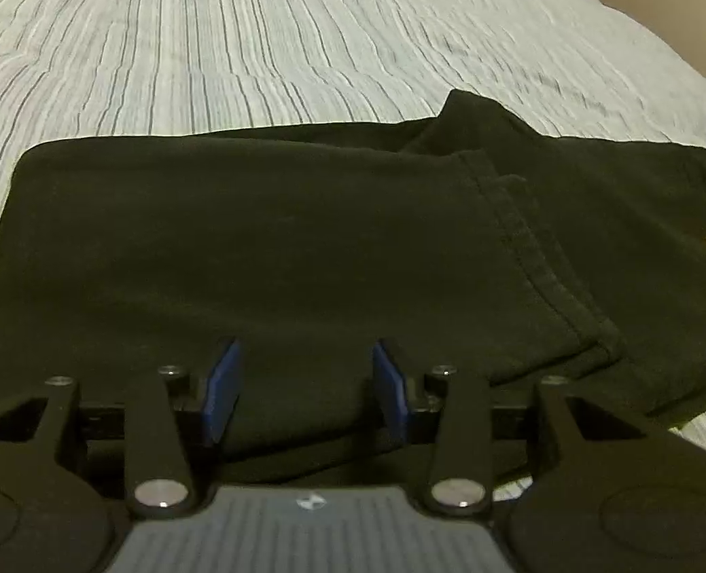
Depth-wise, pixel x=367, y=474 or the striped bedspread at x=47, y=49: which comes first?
pixel x=367, y=474
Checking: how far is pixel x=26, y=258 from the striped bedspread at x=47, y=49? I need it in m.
0.267
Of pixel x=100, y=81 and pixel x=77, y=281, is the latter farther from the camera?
No
